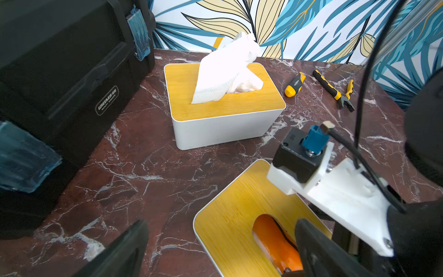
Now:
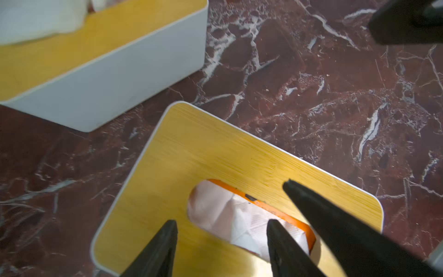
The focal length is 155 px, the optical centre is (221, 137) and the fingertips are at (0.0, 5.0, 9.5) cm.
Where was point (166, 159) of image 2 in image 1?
[247, 188]
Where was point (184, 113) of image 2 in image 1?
[264, 167]
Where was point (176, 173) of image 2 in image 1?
[250, 198]
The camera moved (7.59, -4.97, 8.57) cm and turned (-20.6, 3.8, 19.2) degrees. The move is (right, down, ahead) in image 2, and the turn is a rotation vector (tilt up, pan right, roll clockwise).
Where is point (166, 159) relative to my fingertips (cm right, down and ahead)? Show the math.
Same point in image 1: (247, 188)
Lens distortion: small
With the camera's turn undone = (247, 188) rotated by (20.6, -3.8, -19.2) degrees = (241, 122)
Disparity in x = 241 - 166 = 75 px
Pixels from centre = 241 - 221 = 20 px
Depth = (focal length * move right - pixels from centre * move ahead) / disparity = (155 * 7.59 - 20 * 8.57) / 75 = (1176.45 - 171.4) / 75 = 1005.05 / 75 = 13.4 cm
Right of the camera = (x - centre x) * depth / focal length = (166 - 221) * 13.4 / 155 = -4.8 cm
Down from the camera = (y - centre y) * depth / focal length = (159 - 137) * 13.4 / 155 = 1.9 cm
Offset = (right, down, depth) - fingertips = (-4.8, 1.9, 13.4) - (0.0, 5.0, 9.5) = (-4.8, -3.1, 3.9) cm
If I closed now, would that point be between the fingertips? no
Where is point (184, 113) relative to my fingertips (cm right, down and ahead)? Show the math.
Same point in image 1: (264, 167)
Lens distortion: small
With the camera's turn undone = (264, 167) rotated by (20.6, -3.8, -19.2) degrees = (252, 98)
Disparity in x = 252 - 184 = 68 px
Pixels from centre = 252 - 221 = 31 px
Depth = (focal length * move right - pixels from centre * move ahead) / disparity = (155 * 7.59 - 31 * 8.57) / 68 = (1176.45 - 265.67) / 68 = 910.78 / 68 = 13.4 cm
Right of the camera = (x - centre x) * depth / focal length = (184 - 221) * 13.4 / 155 = -3.2 cm
Down from the camera = (y - centre y) * depth / focal length = (113 - 137) * 13.4 / 155 = -2.1 cm
Offset = (right, down, depth) - fingertips = (-3.2, -2.1, 13.4) - (0.0, 5.0, 9.5) = (-3.2, -7.1, 3.9) cm
If I closed now, would that point be between the fingertips? no
